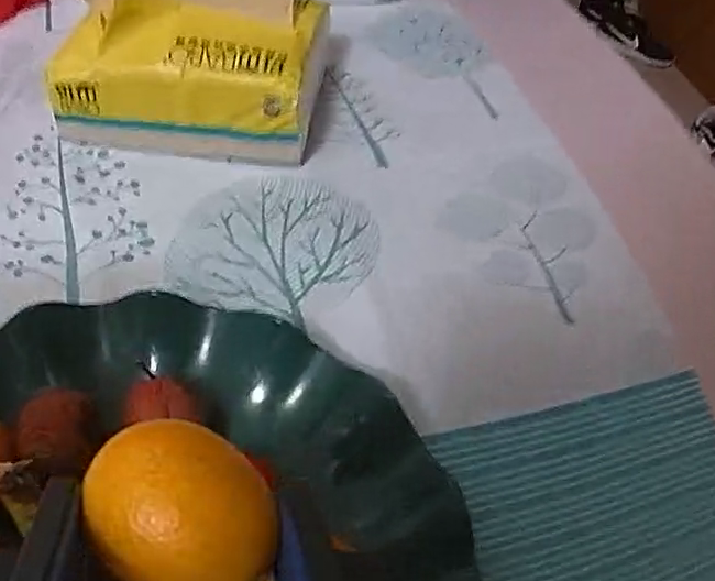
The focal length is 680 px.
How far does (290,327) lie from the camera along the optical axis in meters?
0.241

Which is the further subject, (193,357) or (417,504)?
(193,357)

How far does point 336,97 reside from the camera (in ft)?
1.222

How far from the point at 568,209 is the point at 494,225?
0.151 feet

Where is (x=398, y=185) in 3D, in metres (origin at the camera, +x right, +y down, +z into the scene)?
(0.022, -0.052, 0.334)

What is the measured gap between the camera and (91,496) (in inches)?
4.05

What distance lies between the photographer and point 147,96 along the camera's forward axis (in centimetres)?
30.7

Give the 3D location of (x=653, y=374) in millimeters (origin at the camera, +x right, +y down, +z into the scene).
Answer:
(135, 35, 281)

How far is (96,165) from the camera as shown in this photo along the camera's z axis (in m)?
0.325

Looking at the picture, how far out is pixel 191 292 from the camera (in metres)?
0.282

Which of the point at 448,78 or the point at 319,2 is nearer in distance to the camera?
the point at 319,2

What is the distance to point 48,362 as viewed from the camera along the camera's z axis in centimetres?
23.3

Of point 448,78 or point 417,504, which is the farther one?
point 448,78

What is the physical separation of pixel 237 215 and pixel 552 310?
152 mm

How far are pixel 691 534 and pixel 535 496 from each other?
7.3cm

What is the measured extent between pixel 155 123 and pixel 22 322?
5.20 inches

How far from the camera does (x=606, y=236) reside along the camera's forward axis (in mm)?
329
